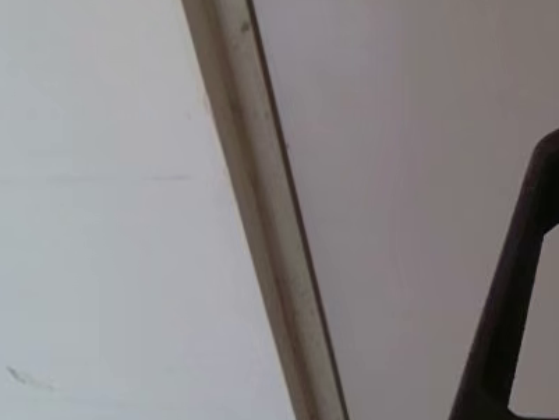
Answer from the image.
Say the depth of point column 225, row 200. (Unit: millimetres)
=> 701 mm
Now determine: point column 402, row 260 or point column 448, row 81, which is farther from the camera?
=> point column 402, row 260
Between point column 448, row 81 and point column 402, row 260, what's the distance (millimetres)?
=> 170 mm
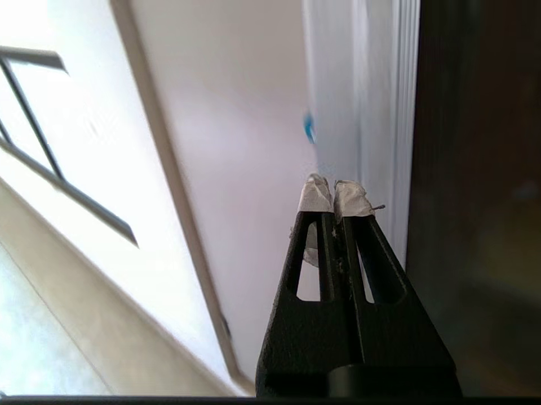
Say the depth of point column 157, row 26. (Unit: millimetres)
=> 668 mm
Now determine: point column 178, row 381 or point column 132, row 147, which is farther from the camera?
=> point column 178, row 381
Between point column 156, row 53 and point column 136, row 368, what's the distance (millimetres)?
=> 1493 mm
